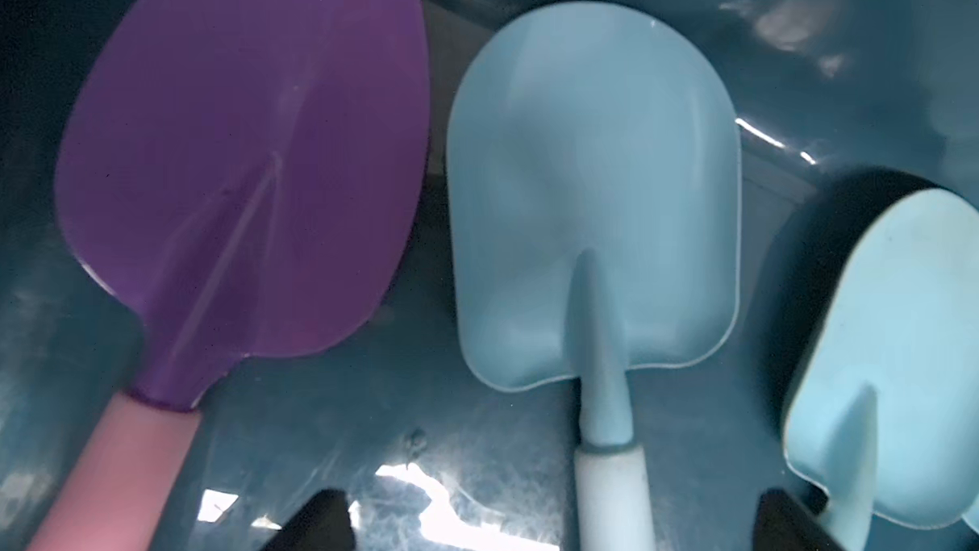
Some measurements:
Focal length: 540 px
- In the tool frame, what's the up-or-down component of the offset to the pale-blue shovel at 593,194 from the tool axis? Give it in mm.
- I'd say 32 millimeters up.
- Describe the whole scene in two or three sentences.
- Three small shovels lie on a shiny, dark blue-grey surface. One has a purple blade with a pink handle, and the other two have pale-blue blades. Bright reflections show on the surface, and dark gripper tips poke in at the bottom edge.
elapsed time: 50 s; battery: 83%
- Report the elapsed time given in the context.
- 50 seconds
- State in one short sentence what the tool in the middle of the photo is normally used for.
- It is used for digging and scooping loose material such as soil or sand.
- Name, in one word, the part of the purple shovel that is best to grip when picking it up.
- Handle
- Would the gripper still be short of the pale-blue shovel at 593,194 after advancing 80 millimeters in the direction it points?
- nope
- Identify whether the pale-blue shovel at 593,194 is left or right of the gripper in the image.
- Right, that's it.
